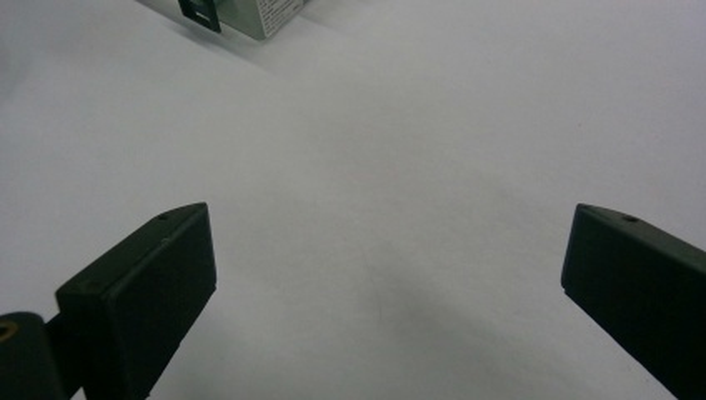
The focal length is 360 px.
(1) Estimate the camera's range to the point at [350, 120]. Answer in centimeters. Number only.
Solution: 18.6
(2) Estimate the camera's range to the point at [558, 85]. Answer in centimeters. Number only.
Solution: 19.3
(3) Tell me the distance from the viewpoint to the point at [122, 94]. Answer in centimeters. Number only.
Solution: 19.6
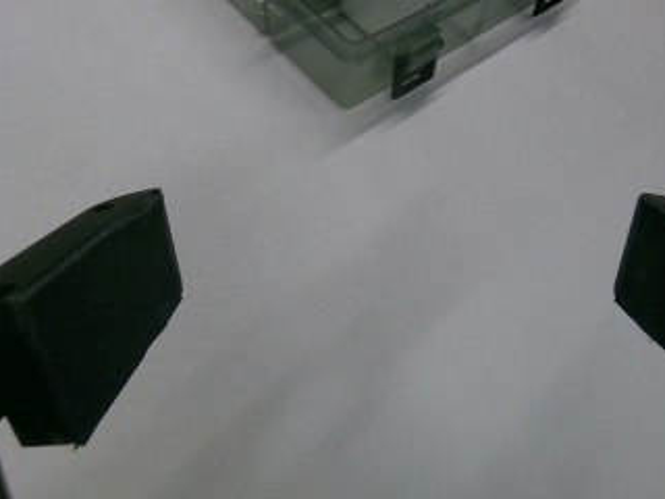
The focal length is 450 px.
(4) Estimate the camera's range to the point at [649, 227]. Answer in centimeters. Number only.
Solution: 7.6
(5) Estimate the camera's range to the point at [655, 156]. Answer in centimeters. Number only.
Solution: 22.2
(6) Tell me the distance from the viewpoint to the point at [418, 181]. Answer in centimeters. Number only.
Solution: 20.6
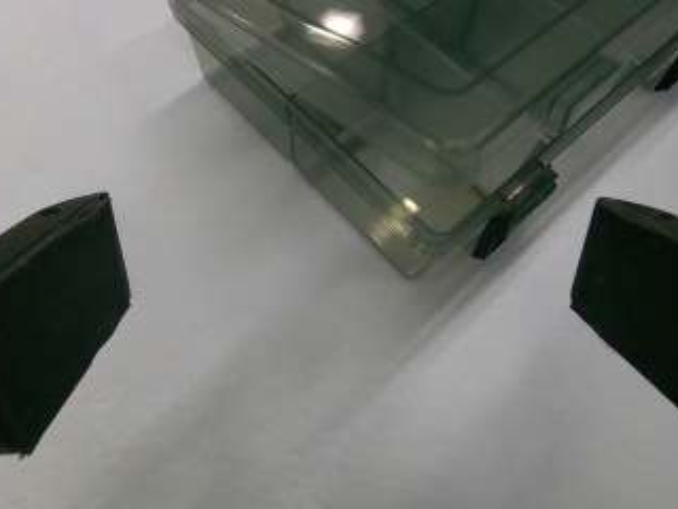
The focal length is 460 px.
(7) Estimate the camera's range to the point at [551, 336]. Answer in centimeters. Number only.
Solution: 15.8
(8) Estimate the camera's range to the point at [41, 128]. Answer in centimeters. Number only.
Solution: 18.1
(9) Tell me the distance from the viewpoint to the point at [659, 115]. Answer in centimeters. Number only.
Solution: 19.7
